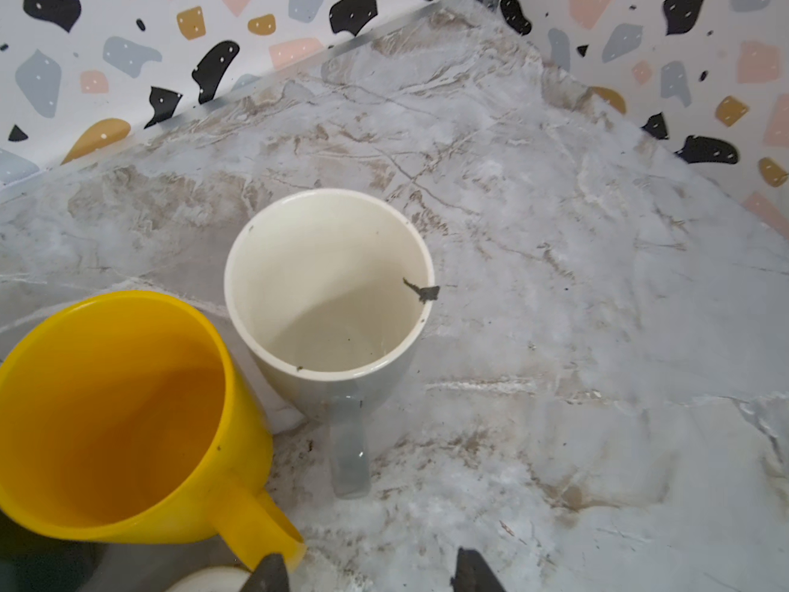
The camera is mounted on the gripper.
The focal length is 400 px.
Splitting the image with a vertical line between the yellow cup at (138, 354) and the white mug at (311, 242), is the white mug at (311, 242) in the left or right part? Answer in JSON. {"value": "right"}
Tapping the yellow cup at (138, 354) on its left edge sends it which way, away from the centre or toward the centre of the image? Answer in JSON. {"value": "toward the centre"}
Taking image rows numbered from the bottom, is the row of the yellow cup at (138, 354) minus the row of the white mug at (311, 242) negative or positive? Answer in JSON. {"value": "negative"}
